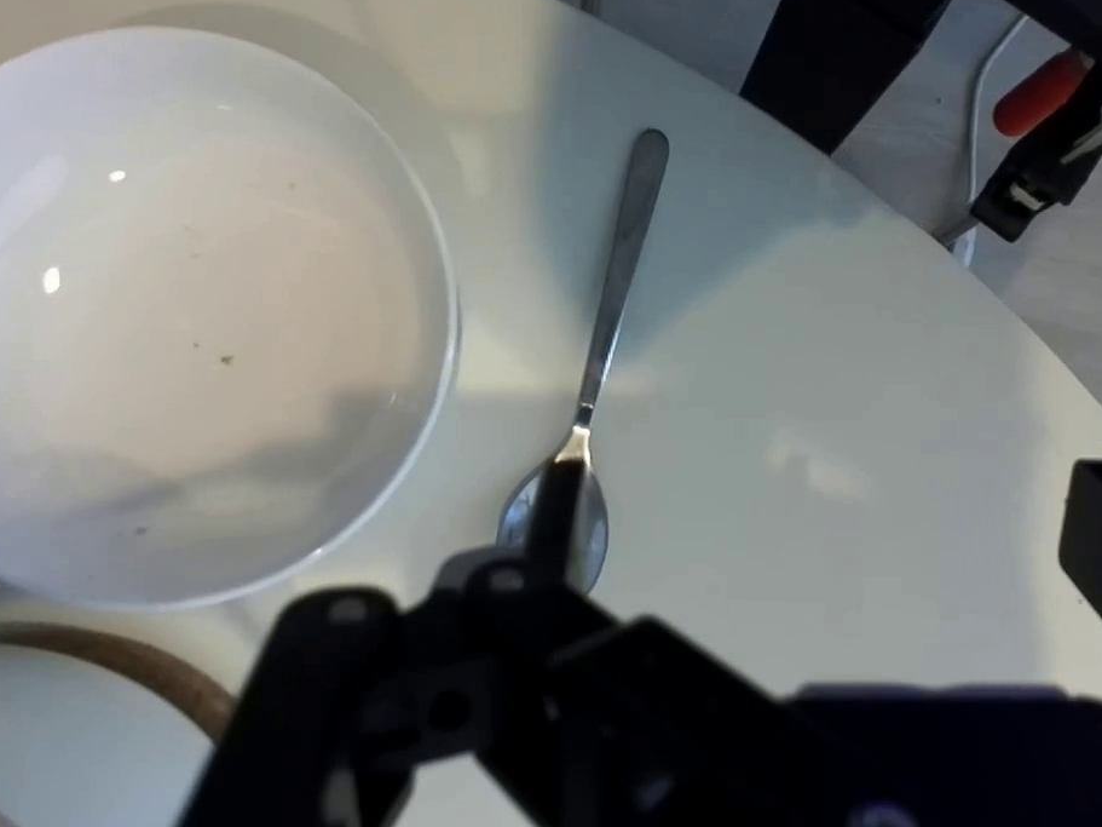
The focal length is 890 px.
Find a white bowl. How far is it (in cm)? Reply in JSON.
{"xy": [134, 355], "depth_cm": 31.0}
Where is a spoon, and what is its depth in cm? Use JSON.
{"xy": [600, 361], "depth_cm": 33.7}
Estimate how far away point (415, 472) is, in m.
0.326
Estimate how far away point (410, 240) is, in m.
0.297
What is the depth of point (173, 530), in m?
0.295
